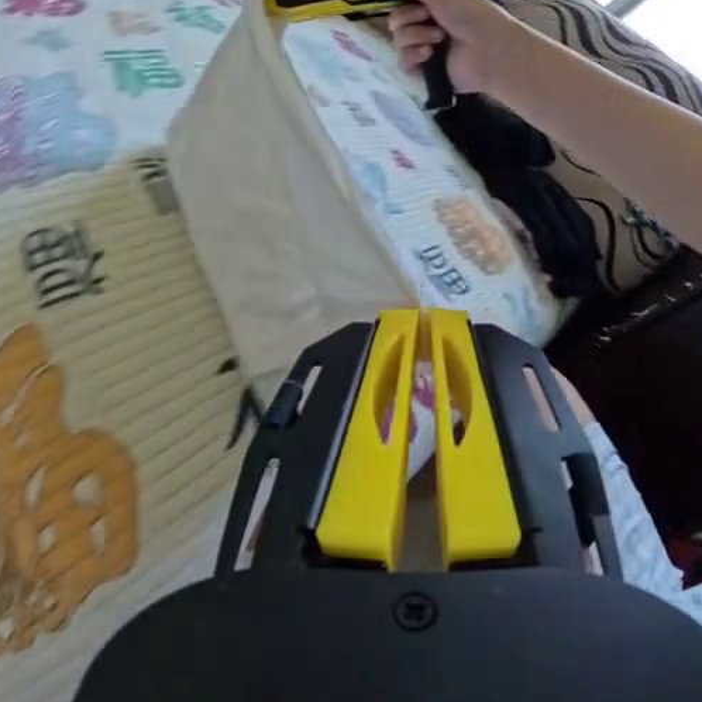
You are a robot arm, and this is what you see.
Which is closer to the camera if you compare the spot at pixel x=364, y=402 and the spot at pixel x=214, y=453?
Answer:
the spot at pixel x=364, y=402
Out of the spot at pixel x=260, y=601 and the spot at pixel x=188, y=74, which one is the farther away?
Answer:
the spot at pixel x=188, y=74
Need depth of the spot at pixel x=186, y=454 from the camera. Report lengths in mm.
Answer:
approx. 241 millimeters
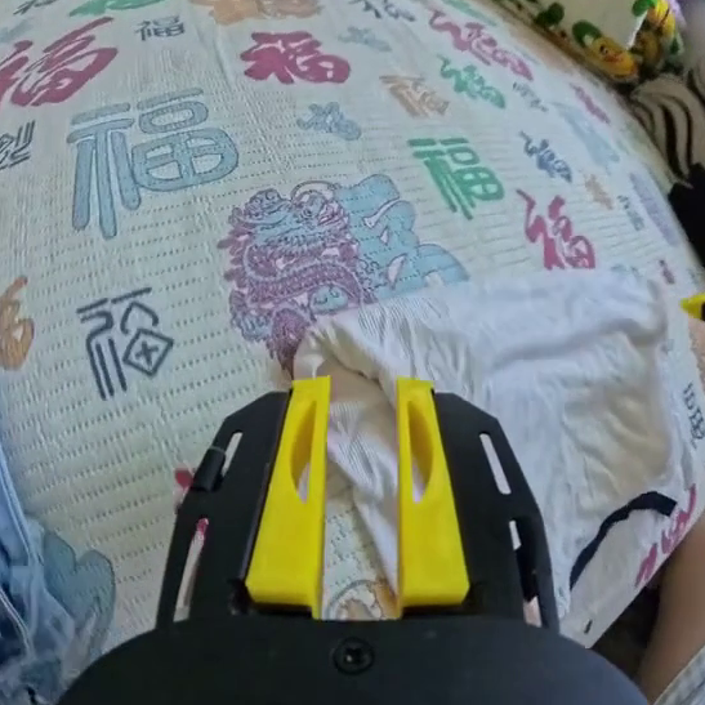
Which is closer to the camera if you compare the spot at pixel x=76, y=230 and the spot at pixel x=576, y=266?
Answer:
the spot at pixel x=76, y=230
Out of the spot at pixel x=347, y=279 and the spot at pixel x=156, y=379, which one is the farther away?
Answer:
the spot at pixel x=347, y=279
Need depth of the spot at pixel x=349, y=107 from the camera. Report lengths in mm.
Answer:
approx. 307 millimeters
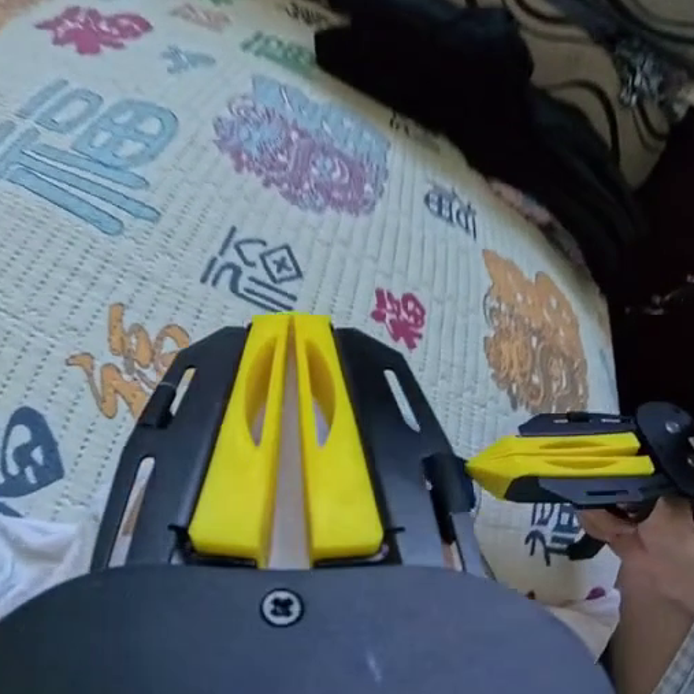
Which is closer to the camera if you compare the spot at pixel x=171, y=330 and the spot at pixel x=22, y=519?
Answer:
the spot at pixel x=22, y=519
Out of the spot at pixel x=201, y=86 and the spot at pixel x=103, y=234, which one is the farther away?
Answer:
the spot at pixel x=201, y=86
Need depth of the spot at pixel x=355, y=320 from the camera. Report lengths in mm.
Answer:
approx. 256 millimeters
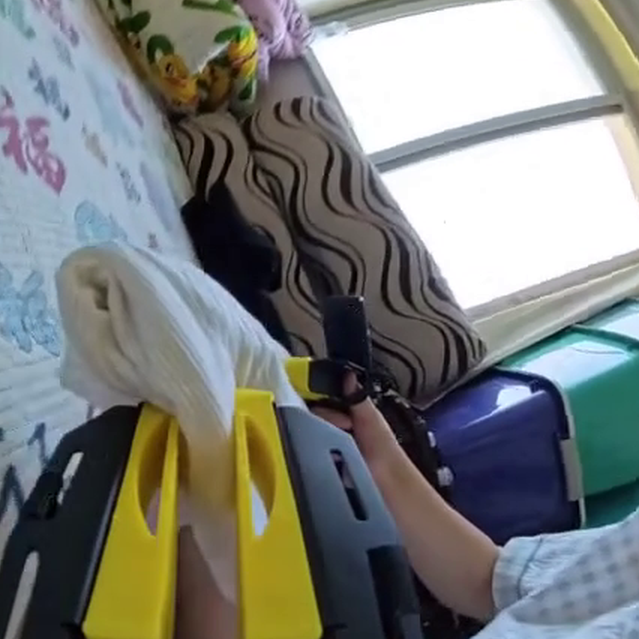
Which is closer to the camera if you compare the spot at pixel x=413, y=171 and the spot at pixel x=11, y=198?
Answer:
the spot at pixel x=11, y=198
Out of the spot at pixel x=30, y=303 and the spot at pixel x=132, y=221, which one is the farther away?
Answer:
the spot at pixel x=132, y=221
Need depth of the spot at pixel x=552, y=236 from the camera. Report lengths in mm.
Answer:
approx. 1669 millimeters
